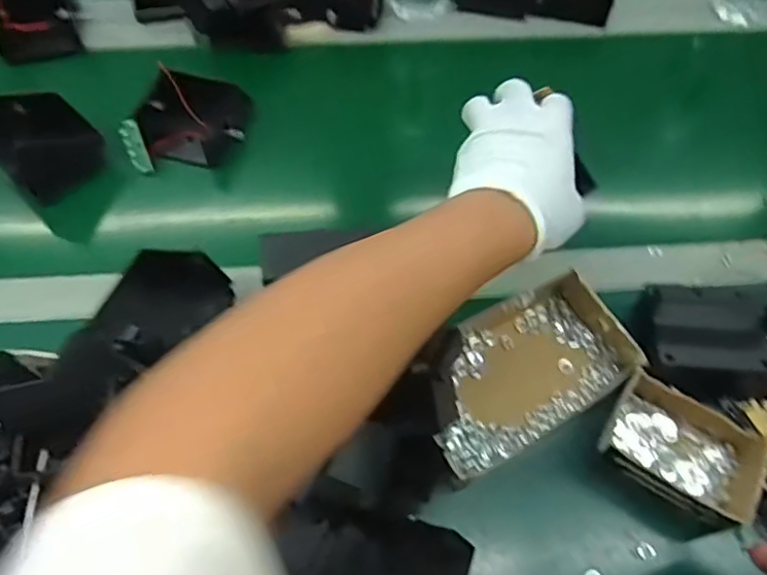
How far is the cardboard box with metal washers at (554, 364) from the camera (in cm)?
50.4
